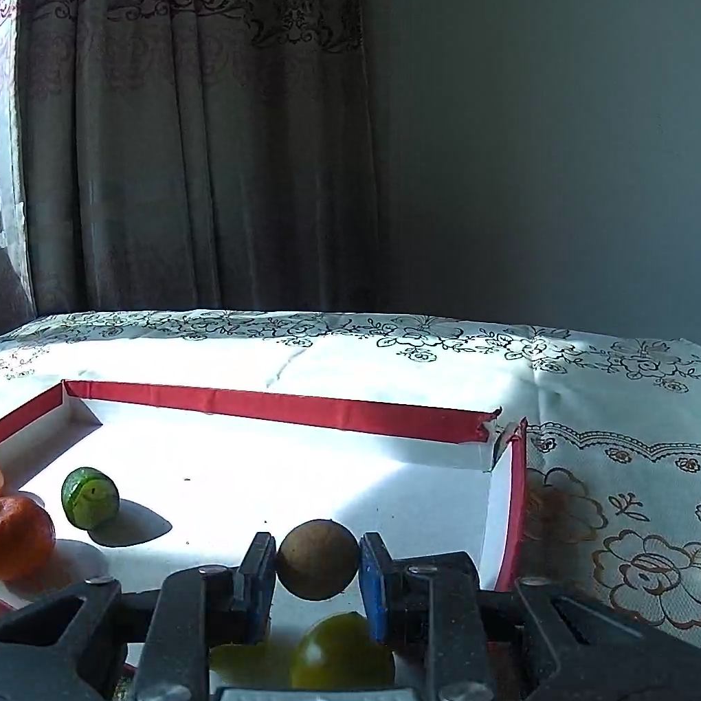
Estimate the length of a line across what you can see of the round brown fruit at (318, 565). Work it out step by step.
Real size ≈ 2.1 cm
Edge pixels: (318, 519), (318, 601)
Size in pixels = 601 - 519 = 82 px
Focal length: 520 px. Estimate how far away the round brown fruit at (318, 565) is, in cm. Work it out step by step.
Depth = focal length · real size / size in pixels = 520 · 2.1 / 82 = 13.3 cm
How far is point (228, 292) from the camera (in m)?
0.971
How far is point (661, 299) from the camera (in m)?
0.863
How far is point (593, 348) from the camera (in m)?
0.468
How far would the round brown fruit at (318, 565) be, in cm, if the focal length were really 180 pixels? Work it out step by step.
Depth = focal length · real size / size in pixels = 180 · 2.1 / 82 = 4.6 cm
